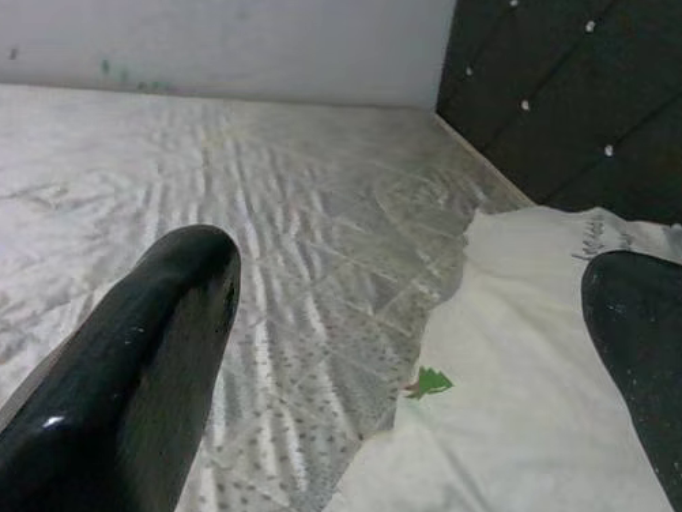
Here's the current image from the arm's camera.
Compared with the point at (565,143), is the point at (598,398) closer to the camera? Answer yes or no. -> Yes
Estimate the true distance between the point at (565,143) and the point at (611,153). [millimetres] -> Around 120 millimeters
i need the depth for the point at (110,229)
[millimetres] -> Around 827 millimeters
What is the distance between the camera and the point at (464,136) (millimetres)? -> Around 1348 millimeters
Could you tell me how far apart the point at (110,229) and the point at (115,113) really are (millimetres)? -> Around 478 millimeters
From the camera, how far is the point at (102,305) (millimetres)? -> Around 76 millimeters
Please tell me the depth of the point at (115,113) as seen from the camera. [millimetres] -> Around 1199 millimeters
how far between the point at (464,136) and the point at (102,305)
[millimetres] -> Around 1350 millimeters
